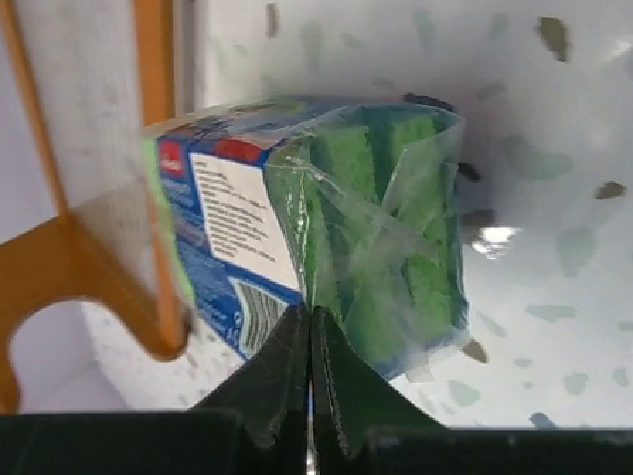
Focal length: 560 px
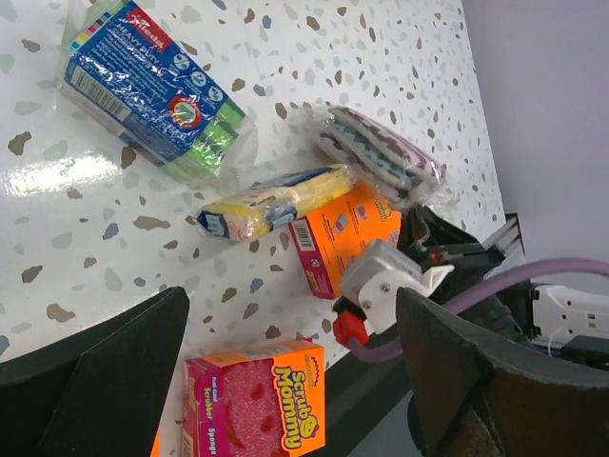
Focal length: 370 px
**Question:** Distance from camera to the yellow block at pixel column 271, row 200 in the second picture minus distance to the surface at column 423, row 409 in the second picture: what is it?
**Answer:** Depth difference is 197 millimetres.

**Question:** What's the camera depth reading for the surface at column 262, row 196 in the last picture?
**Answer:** That's 312 millimetres.

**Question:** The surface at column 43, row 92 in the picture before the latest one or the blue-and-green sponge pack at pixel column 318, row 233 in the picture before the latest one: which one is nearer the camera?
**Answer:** It looks like the blue-and-green sponge pack at pixel column 318, row 233 in the picture before the latest one is nearer.

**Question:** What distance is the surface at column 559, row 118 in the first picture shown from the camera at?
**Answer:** I'd estimate 158 millimetres.

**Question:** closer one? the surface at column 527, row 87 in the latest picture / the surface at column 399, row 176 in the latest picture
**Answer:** The surface at column 399, row 176 in the latest picture, by the look of it.

